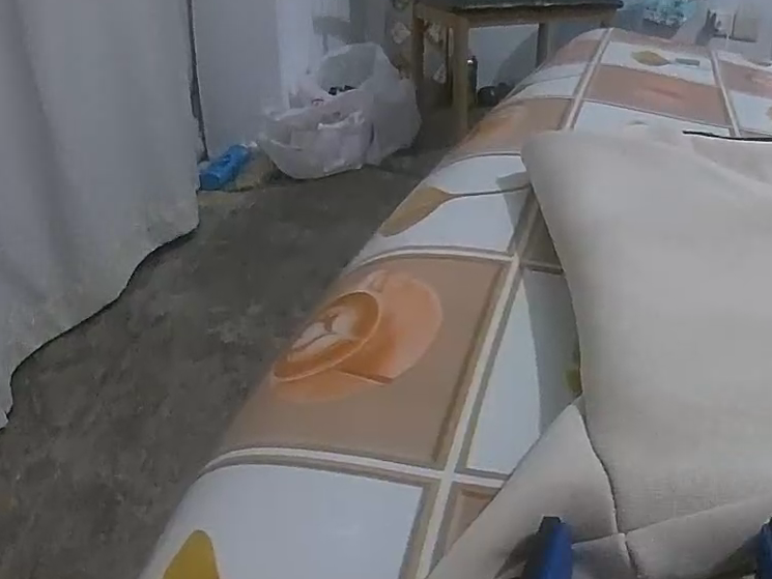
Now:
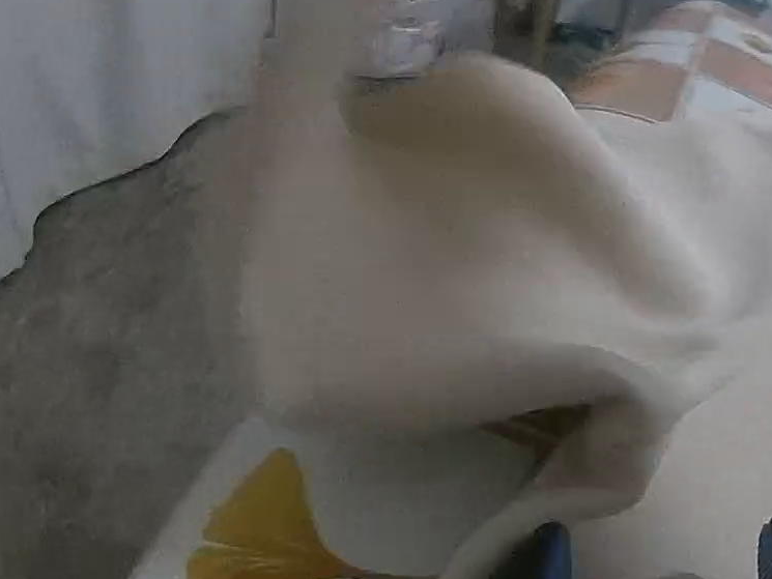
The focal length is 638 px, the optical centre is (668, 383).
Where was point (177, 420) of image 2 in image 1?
hidden
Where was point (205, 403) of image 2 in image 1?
hidden
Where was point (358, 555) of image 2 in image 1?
out of view
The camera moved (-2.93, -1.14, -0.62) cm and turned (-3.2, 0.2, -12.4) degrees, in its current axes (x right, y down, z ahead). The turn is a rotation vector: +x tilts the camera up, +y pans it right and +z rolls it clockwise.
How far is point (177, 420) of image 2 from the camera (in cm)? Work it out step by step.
In image 1: hidden, so can't triangulate
Depth ≈ 58.7 cm
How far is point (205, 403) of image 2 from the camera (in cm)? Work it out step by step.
In image 1: hidden, so can't triangulate
Depth ≈ 61.7 cm
